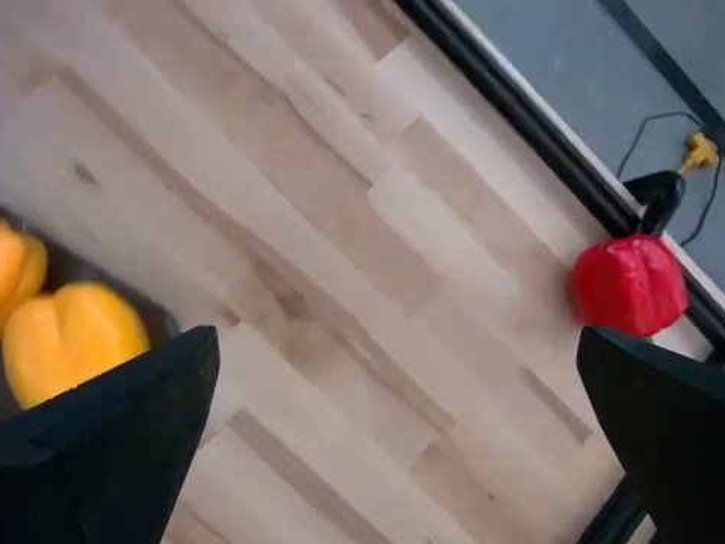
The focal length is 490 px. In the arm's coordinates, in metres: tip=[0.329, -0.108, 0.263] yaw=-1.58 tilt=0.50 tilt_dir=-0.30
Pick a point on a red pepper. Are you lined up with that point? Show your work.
Red pepper: pixel (630, 299)
Where the gripper would land: (324, 335)
Gap right in the image ≈ 0.223 m
Gap up in the image ≈ 0.027 m
Image right, in the arm's axes = (cos(yaw), sin(yaw)) = (cos(-1.58), sin(-1.58)) = (-0.009, -1.000)
Image up, in the arm's axes = (-sin(yaw), cos(yaw)) = (1.000, -0.009)
Move = gap right * image right + gap up * image up = 0.223 * (-0.009, -1.000) + 0.027 * (1.000, -0.009) = (0.025, -0.223) m
Goal = tip + move = (0.329, -0.108) + (0.025, -0.223) = (0.354, -0.331) m
Distance to move = sqrt(0.025^2 + (-0.223)^2) = 0.224 m
Lined up (within 0.02 m)? 0.224 >= 0.02, so no
